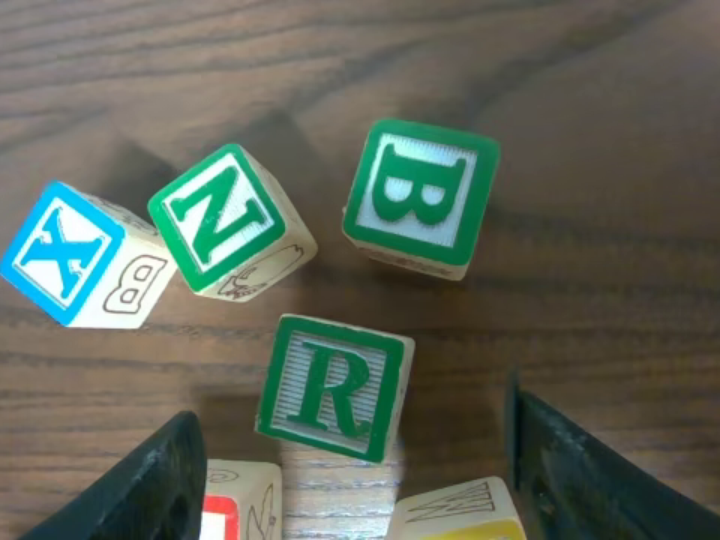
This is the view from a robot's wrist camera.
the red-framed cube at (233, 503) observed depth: 4.3 in
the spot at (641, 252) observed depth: 5.1 in
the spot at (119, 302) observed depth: 5.3 in
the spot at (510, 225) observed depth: 5.4 in
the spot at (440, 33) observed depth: 5.8 in
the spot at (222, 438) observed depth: 5.6 in
